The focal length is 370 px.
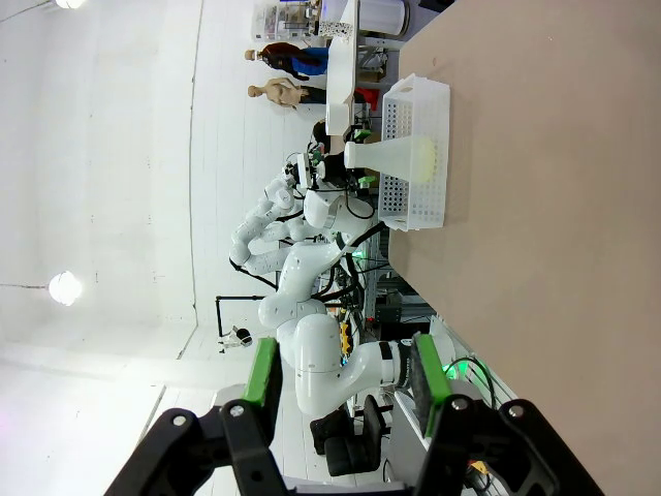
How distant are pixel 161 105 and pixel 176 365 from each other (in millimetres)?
3215

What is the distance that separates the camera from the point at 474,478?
705mm

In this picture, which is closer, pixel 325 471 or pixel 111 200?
pixel 325 471

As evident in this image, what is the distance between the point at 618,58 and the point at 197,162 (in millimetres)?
4763

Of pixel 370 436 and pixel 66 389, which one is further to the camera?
pixel 66 389

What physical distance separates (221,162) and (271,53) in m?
1.537

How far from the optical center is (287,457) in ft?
9.321

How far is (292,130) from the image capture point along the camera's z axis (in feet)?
15.473

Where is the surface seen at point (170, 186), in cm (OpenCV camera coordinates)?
(-207.3, -89.5, 443.8)

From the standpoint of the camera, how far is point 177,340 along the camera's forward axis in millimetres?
4496

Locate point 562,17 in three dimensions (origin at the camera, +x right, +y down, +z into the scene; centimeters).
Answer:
(26.4, -27.4, 30.4)

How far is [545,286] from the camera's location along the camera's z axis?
38.1cm

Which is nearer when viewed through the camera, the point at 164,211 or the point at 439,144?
the point at 439,144

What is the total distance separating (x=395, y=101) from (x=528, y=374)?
0.662 m

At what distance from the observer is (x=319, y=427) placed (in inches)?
112.44

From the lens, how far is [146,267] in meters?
4.606

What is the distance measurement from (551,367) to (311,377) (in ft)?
1.877

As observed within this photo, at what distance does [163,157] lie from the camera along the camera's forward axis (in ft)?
14.199

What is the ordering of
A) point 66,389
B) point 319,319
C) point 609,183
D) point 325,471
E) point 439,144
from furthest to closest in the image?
point 66,389, point 325,471, point 319,319, point 439,144, point 609,183

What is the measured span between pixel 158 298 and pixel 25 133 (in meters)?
3.128

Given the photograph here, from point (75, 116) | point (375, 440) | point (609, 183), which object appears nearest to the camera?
point (609, 183)

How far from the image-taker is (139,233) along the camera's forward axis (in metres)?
4.481

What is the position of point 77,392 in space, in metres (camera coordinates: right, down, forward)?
(-2.623, 1.404, 3.034)
